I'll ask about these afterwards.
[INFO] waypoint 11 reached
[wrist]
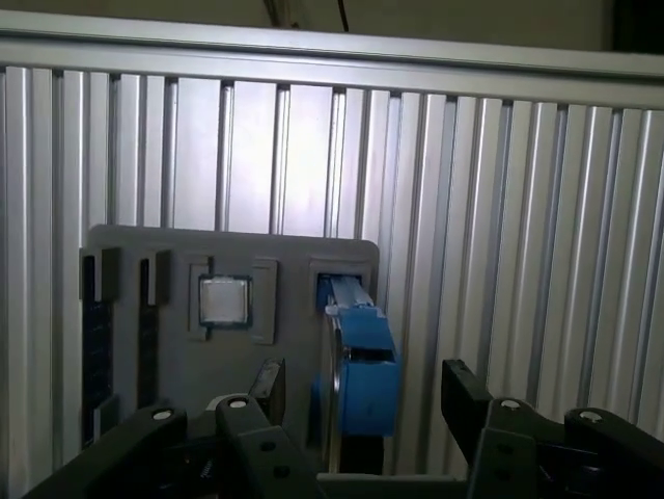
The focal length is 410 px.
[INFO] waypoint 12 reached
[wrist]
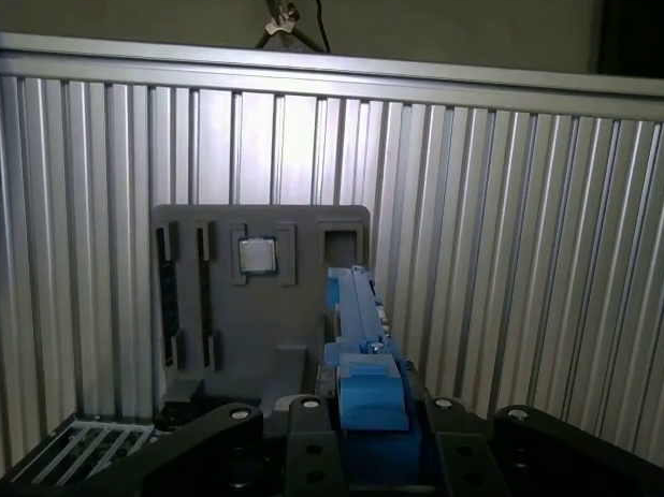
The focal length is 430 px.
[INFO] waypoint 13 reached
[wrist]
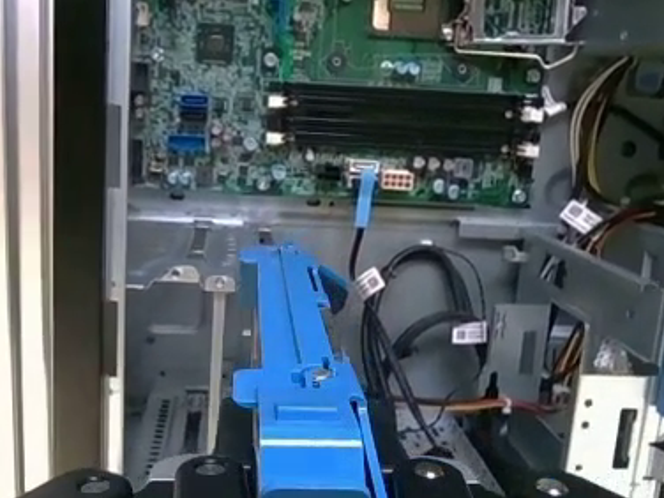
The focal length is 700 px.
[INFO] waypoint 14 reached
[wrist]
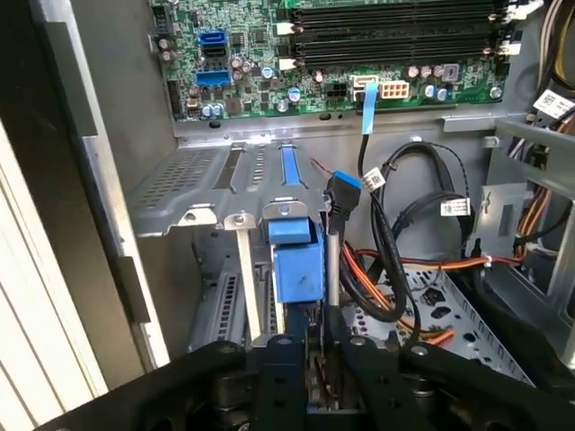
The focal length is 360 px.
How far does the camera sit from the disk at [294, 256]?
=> about 149 mm
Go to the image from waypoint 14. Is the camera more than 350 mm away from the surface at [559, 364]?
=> nope
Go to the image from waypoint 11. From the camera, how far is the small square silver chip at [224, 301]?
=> about 280 mm
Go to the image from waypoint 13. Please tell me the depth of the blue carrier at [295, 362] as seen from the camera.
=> about 163 mm
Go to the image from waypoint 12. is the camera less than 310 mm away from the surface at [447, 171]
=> nope
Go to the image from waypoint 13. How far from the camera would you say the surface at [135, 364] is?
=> about 443 mm
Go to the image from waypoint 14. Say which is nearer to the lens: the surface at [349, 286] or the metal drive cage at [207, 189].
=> the metal drive cage at [207, 189]
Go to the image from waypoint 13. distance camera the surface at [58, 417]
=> about 271 mm
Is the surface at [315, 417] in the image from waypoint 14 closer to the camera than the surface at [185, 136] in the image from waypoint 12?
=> yep
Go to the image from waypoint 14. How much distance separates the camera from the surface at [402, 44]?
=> about 241 mm
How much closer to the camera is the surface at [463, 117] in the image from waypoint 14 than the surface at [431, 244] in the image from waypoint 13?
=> 178 mm
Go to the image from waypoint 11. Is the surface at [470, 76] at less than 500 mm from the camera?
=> yep
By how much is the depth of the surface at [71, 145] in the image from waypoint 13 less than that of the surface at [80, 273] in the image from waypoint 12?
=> 167 mm
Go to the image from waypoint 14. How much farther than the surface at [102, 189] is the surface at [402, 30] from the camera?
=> about 116 mm
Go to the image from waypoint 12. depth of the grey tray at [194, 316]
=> about 413 mm
